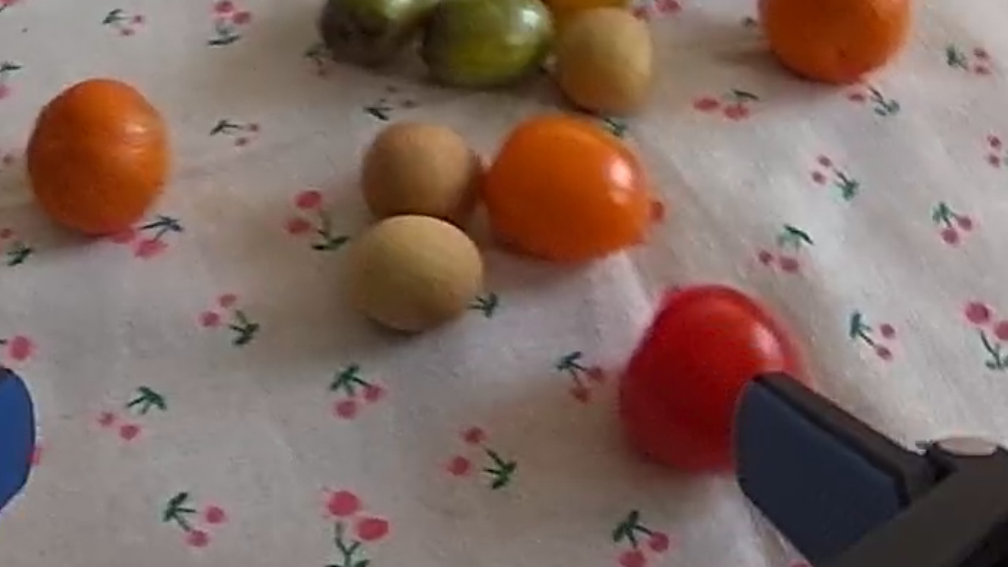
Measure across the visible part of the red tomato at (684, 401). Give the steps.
True size ≈ 3.8 cm
Opposite edges: (647, 460), (752, 298)
Size in the image = √((752 - 647)² + (460 - 298)²) = 193 px
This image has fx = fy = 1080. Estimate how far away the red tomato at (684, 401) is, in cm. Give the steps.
Distance from the camera = focal length · true size / size in the image = 1080 · 3.8 / 193 = 21.3 cm
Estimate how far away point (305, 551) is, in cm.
20.2
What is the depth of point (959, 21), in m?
0.293
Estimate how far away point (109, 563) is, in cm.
20.1
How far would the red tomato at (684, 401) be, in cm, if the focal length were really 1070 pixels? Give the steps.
Distance from the camera = focal length · true size / size in the image = 1070 · 3.8 / 193 = 21.1 cm
